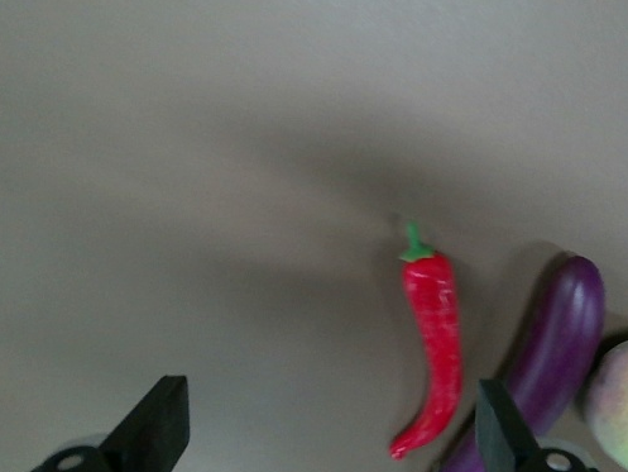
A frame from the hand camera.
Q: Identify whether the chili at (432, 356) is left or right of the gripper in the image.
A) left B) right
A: B
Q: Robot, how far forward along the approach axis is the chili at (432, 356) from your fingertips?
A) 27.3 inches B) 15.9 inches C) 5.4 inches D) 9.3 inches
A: C
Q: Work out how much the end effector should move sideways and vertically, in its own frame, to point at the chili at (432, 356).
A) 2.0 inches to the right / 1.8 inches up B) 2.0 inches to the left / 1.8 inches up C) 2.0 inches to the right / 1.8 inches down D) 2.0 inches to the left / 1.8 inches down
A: C
